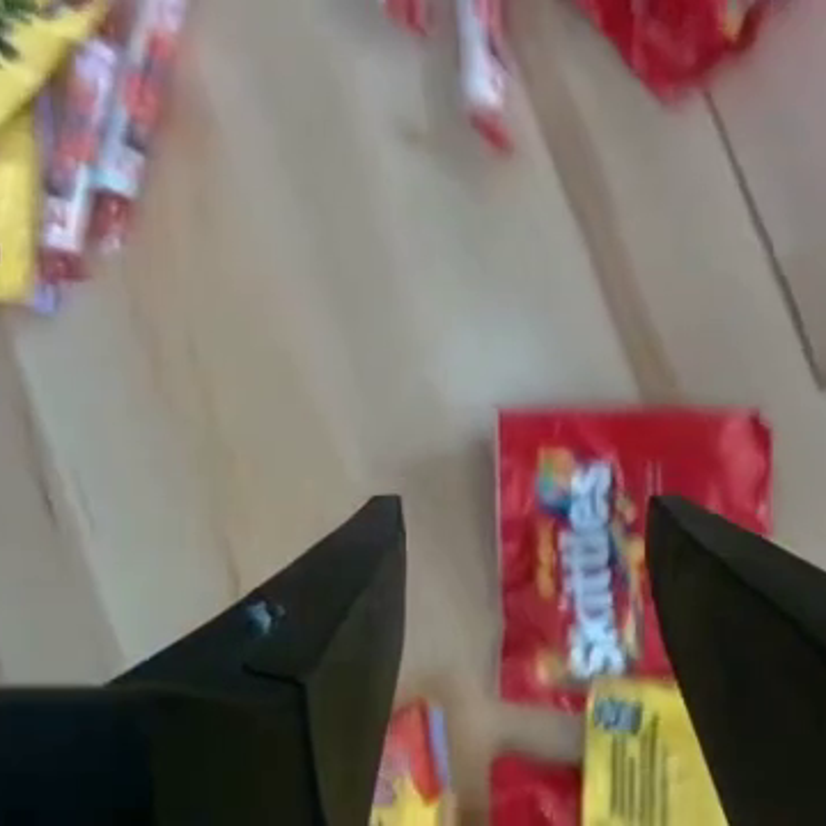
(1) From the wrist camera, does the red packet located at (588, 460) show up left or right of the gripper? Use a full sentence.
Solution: With the gripper as reference, the red packet located at (588, 460) sits to the right.
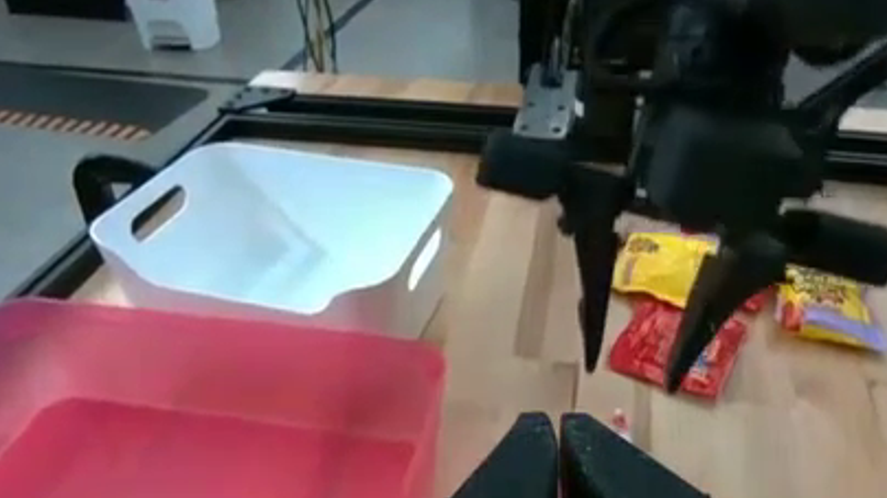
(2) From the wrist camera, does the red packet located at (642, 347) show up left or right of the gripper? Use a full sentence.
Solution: With the gripper as reference, the red packet located at (642, 347) sits to the right.
